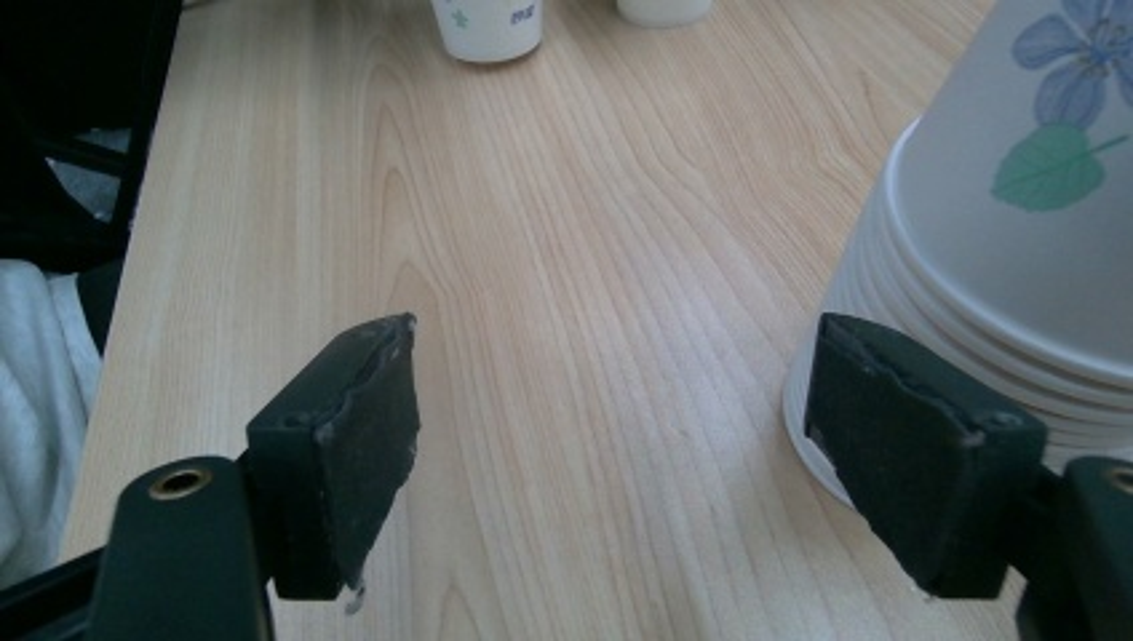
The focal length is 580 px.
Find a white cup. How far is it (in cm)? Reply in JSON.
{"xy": [490, 28], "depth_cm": 28.6}
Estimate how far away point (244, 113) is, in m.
0.309
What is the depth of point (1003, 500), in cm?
6.6
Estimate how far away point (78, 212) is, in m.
0.325
